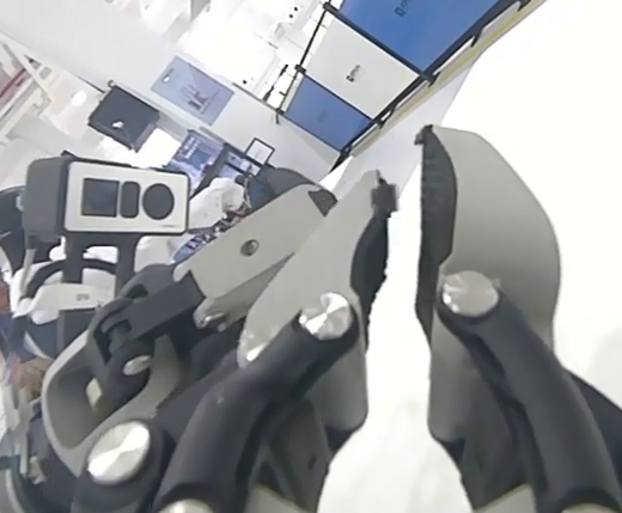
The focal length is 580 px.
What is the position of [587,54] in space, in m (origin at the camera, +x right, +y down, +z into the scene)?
(0.231, -0.167, 0.392)

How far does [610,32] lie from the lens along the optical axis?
1.214 feet

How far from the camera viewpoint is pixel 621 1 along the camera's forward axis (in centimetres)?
38.1

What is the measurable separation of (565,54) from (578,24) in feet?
0.117

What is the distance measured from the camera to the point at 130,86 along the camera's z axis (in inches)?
208.29

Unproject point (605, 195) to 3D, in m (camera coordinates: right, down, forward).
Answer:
(0.174, -0.036, 0.286)

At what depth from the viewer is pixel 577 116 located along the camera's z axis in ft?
1.186

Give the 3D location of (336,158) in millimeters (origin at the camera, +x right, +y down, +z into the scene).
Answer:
(336, -1018, 5349)

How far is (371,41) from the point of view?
146.55 inches

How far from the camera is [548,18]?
0.529 meters

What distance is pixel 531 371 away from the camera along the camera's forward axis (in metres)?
0.079

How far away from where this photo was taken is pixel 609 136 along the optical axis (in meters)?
0.309

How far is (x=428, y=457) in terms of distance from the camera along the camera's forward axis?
351 mm
